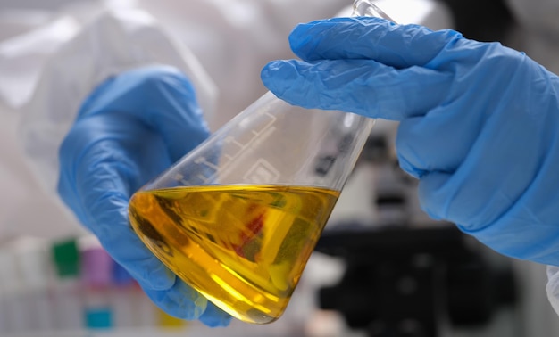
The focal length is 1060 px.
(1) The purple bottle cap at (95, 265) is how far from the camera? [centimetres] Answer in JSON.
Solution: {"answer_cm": 77.9}
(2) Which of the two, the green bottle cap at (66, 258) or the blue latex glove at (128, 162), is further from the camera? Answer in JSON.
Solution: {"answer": "green bottle cap"}
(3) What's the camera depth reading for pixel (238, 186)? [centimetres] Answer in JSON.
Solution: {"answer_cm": 39.5}
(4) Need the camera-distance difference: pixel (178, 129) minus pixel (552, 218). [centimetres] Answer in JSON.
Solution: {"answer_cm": 10.7}
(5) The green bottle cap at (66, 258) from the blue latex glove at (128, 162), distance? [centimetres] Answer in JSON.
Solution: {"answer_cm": 31.4}
